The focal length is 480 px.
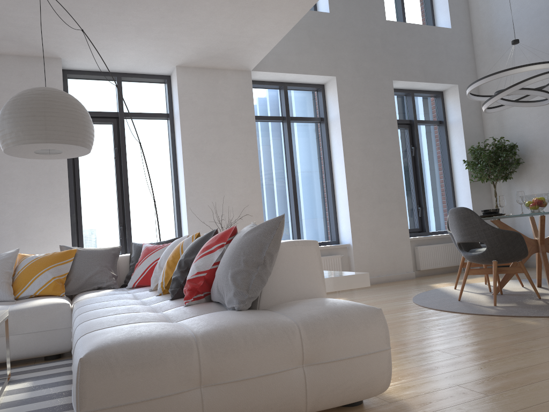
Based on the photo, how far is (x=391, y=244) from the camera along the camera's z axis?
22.7 ft

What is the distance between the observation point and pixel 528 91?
4466mm

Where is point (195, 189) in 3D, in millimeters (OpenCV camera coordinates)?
(-973, -208, 5850)

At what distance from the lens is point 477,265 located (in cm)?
530

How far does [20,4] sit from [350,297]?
4.44m

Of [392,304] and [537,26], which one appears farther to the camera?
[537,26]

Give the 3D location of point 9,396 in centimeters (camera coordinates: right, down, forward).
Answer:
(-144, 104, 259)

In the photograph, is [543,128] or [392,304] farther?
[543,128]

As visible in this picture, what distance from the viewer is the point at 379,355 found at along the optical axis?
1991 mm

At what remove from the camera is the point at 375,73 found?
23.3 feet

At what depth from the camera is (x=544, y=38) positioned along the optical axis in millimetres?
6803

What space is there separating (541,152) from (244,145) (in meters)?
4.35

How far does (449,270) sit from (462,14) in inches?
167

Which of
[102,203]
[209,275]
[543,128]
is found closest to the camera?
[209,275]

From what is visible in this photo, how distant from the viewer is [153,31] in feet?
16.2

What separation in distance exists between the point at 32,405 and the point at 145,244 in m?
2.12

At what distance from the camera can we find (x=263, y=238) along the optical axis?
221 centimetres

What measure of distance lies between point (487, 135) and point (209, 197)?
4.81 meters

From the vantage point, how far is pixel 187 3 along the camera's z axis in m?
4.43

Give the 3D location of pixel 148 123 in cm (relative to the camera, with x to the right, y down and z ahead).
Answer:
(-163, -108, 617)

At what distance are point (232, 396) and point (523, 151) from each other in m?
6.91

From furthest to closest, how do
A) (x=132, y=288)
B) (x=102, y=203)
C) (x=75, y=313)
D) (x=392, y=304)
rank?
(x=102, y=203) → (x=392, y=304) → (x=132, y=288) → (x=75, y=313)

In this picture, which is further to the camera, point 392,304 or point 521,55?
point 521,55
